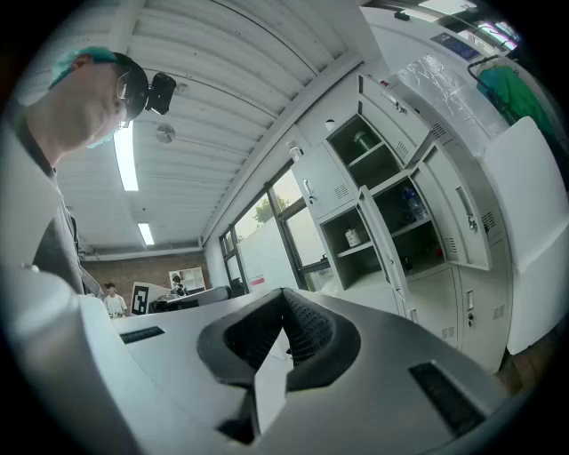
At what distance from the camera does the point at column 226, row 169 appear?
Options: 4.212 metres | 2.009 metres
2.009 metres
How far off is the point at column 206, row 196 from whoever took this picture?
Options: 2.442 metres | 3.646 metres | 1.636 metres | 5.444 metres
2.442 metres
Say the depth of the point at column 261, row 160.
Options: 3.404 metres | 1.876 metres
1.876 metres
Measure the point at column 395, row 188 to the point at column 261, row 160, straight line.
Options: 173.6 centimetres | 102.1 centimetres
173.6 centimetres
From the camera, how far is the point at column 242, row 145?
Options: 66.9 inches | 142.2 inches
66.9 inches
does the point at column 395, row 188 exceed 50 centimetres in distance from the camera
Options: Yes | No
Yes
